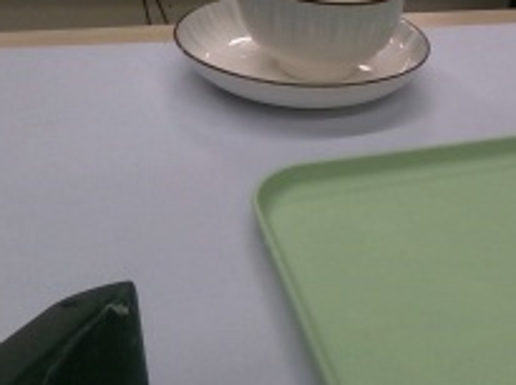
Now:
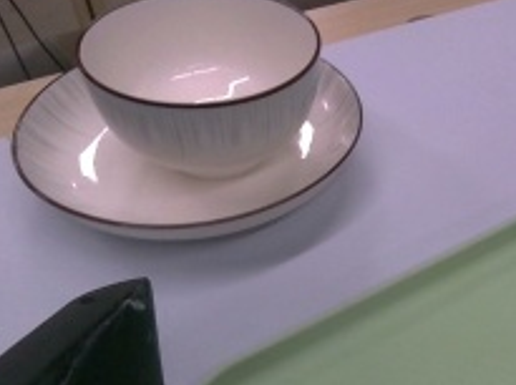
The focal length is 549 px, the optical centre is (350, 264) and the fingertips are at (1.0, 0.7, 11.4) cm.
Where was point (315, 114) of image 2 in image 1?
[391, 49]
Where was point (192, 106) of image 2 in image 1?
[309, 1]
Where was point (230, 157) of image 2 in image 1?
[325, 53]
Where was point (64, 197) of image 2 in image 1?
[201, 56]
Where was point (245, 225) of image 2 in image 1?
[325, 98]
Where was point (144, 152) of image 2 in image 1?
[265, 43]
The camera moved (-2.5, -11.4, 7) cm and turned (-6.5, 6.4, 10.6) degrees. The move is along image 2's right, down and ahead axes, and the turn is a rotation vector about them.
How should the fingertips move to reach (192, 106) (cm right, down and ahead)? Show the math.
Same point in image 1: (309, 1)
Lens distortion: small
Without the rotation = (309, 1) rotated by (6.5, -6.4, -10.6) degrees = (184, -67)
Shift in y = -67 − 106 = -173 px
Pixels from centre = -67 − 264 = -331 px
Depth = (focal length × move down − pixels from centre × move ahead) / shift = (549 × (-11.4) − (-331) × 7) / (-173) = (-6258.6 − (-2317)) / (-173) = -3941.6 / (-173) = 22.8 cm
Right of the camera = (x − centre x) × depth / focal length = (192 − 350) × 22.8 / 549 = -6.6 cm
Down from the camera = (y − centre y) × depth / focal length = (106 − 264) × 22.8 / 549 = -6.6 cm
Offset = (right, down, depth) − fingertips = (-6.6, -6.6, 22.8) − (1.0, 0.7, 11.4) = (-7.6, -7.3, 11.4) cm
Between the fingers? no
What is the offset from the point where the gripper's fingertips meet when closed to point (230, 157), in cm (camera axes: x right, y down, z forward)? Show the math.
Same point in image 1: (325, 53)
Lens distortion: small
Without the rotation = (325, 53) rotated by (6.5, -6.4, -10.6) degrees = (213, -11)
Shift in y = -11 − 157 = -168 px
Pixels from centre = -11 − 264 = -275 px
Depth = (focal length × move down − pixels from centre × move ahead) / shift = (549 × (-11.4) − (-275) × 7) / (-168) = (-6258.6 − (-1925)) / (-168) = -4333.6 / (-168) = 25.8 cm
Right of the camera = (x − centre x) × depth / focal length = (230 − 350) × 25.8 / 549 = -5.6 cm
Down from the camera = (y − centre y) × depth / focal length = (157 − 264) × 25.8 / 549 = -5.0 cm
Offset = (right, down, depth) − fingertips = (-5.6, -5.0, 25.8) − (1.0, 0.7, 11.4) = (-6.6, -5.7, 14.4) cm
Between the fingers? no
